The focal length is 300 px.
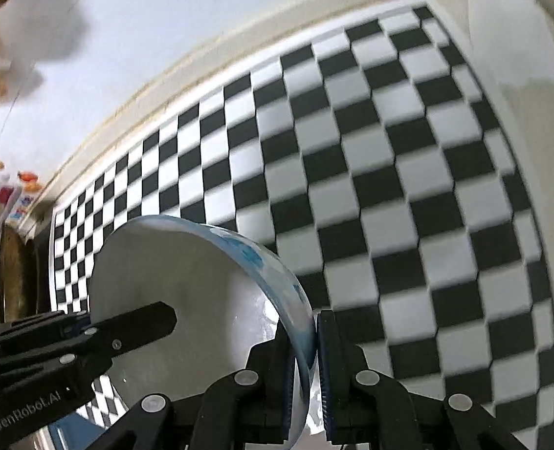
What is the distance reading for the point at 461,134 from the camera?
22.8 centimetres

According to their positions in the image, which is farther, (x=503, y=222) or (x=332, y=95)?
(x=332, y=95)

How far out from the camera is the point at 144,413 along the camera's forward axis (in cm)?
6.1

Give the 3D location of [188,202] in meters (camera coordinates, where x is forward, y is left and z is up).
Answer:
(0.376, 0.114, 0.030)

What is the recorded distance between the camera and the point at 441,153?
23.6 centimetres

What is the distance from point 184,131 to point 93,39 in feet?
0.686

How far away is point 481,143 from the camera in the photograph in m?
0.218

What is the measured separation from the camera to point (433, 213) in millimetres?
233

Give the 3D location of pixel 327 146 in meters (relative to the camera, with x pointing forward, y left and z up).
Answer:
(0.293, -0.050, 0.080)

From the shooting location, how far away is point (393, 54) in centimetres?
27.1

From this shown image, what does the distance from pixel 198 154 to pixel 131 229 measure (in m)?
0.259

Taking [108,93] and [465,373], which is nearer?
[465,373]

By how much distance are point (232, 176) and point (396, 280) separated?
21.4cm

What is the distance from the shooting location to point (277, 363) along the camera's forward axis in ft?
0.280

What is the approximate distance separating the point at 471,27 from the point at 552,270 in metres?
0.269

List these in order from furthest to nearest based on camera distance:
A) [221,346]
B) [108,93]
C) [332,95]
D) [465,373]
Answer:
[108,93], [332,95], [465,373], [221,346]

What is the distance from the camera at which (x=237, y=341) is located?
0.549 ft

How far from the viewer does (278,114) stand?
1.079 feet

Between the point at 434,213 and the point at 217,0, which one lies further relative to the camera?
the point at 217,0

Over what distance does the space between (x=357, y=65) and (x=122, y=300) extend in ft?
1.025

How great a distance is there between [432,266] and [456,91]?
174 mm

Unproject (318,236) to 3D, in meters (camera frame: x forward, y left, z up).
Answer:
(0.283, -0.039, -0.011)

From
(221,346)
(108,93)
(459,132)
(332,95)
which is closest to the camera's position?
(221,346)
